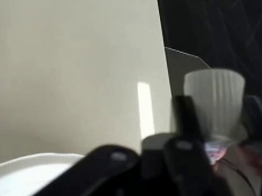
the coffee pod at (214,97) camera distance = 158 millimeters.
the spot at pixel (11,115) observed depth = 319 millimeters.
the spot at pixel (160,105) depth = 392 millimeters.
